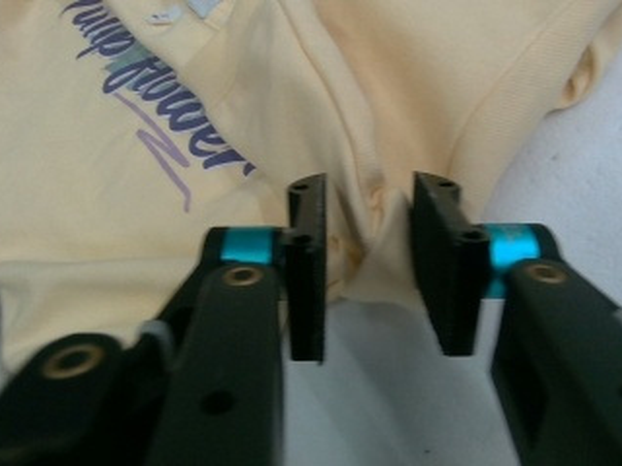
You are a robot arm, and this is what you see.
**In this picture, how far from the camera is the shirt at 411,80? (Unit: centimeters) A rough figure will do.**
14

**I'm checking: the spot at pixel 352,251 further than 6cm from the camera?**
Yep

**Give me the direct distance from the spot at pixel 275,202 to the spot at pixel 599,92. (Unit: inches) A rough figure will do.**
4

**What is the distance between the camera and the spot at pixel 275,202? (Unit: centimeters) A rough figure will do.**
14

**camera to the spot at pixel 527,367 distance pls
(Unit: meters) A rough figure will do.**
0.07

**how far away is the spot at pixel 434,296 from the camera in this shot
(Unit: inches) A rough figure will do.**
4

